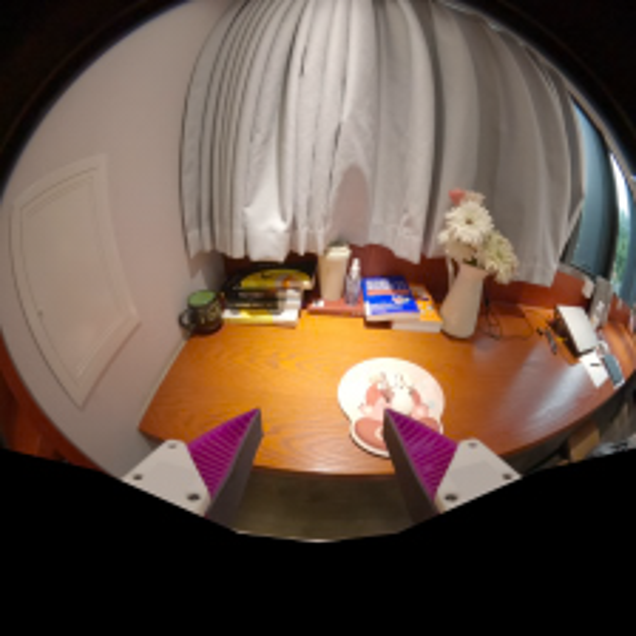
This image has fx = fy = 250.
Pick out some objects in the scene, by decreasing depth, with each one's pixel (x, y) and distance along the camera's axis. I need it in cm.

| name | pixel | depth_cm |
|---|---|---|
| blue book | [384, 296] | 70.0 |
| stack of books | [259, 293] | 68.1 |
| stack of books | [398, 302] | 67.0 |
| clear plastic bottle | [353, 276] | 65.9 |
| black cable | [495, 330] | 65.7 |
| white flower vase | [461, 308] | 59.5 |
| dark green mug | [203, 313] | 58.7 |
| white cartoon placemat | [376, 384] | 50.6 |
| white flower | [458, 251] | 50.4 |
| white flower | [472, 197] | 45.4 |
| white flower | [469, 222] | 44.8 |
| white flower | [495, 254] | 44.8 |

